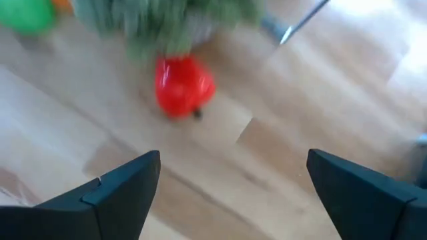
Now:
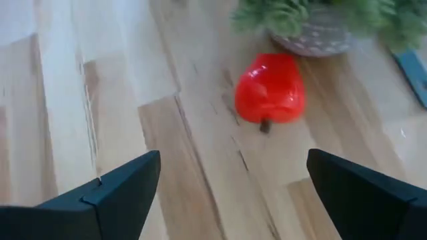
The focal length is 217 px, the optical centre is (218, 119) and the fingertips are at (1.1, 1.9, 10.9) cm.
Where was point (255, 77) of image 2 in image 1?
[165, 83]
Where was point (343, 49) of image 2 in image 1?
[215, 29]
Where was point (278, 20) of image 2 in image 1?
[177, 41]
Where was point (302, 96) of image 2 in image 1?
[209, 76]
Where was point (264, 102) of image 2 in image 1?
[187, 98]
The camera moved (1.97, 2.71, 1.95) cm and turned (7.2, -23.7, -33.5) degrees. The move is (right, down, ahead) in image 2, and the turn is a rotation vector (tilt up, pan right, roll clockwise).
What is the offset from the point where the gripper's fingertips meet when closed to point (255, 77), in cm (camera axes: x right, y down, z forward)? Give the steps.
Same point in image 1: (165, 83)
Lens distortion: small
With the camera's turn undone = (165, 83) rotated by (-7.2, 23.7, 33.5) degrees = (272, 112)
Shift in y = 112 − 77 = 35 px
Pixels from centre = 112 − 119 = -7 px
Depth = (focal length × move down − pixels from centre × move ahead) / shift = (217 × 2.71 − (-7) × 1.95) / 35 = (588.07 − (-13.65)) / 35 = 601.72 / 35 = 17.2 cm
Right of the camera = (x − centre x) × depth / focal length = (255 − 218) × 17.2 / 217 = 2.9 cm
Down from the camera = (y − centre y) × depth / focal length = (77 − 119) × 17.2 / 217 = -3.3 cm
From the fingertips = (right, down, depth) − fingertips = (2.9, -3.3, 17.2) − (1.1, 1.9, 10.9) = (1.8, -5.2, 6.3) cm
Between the fingers? no
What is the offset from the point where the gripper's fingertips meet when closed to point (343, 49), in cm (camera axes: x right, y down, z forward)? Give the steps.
Same point in image 1: (215, 29)
Lens distortion: small
With the camera's turn undone = (215, 29) rotated by (-7.2, 23.7, 33.5) degrees = (352, 91)
Shift in y = 91 − 49 = 42 px
Pixels from centre = 91 − 119 = -28 px
Depth = (focal length × move down − pixels from centre × move ahead) / shift = (217 × 2.71 − (-28) × 1.95) / 42 = (588.07 − (-54.6)) / 42 = 642.67 / 42 = 15.3 cm
Right of the camera ≈ 9.0 cm
Down from the camera ≈ -5.0 cm
From the fingertips = (right, down, depth) − fingertips = (9.0, -5.0, 15.3) − (1.1, 1.9, 10.9) = (7.9, -6.9, 4.4) cm
Between the fingers? no
